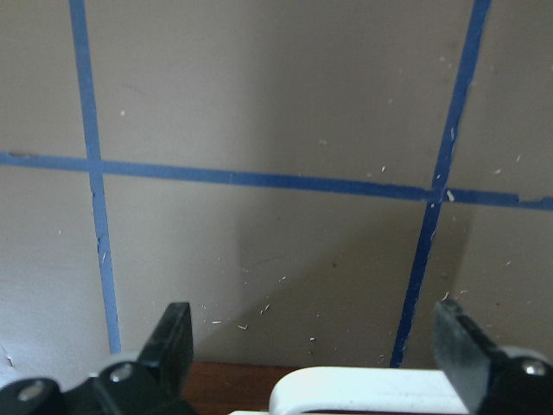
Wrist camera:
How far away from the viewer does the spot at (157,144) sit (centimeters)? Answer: 27.5cm.
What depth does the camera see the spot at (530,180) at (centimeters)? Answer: 26.5cm.
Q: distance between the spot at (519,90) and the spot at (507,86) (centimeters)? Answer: 0.8cm.
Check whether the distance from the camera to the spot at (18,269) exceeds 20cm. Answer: Yes.
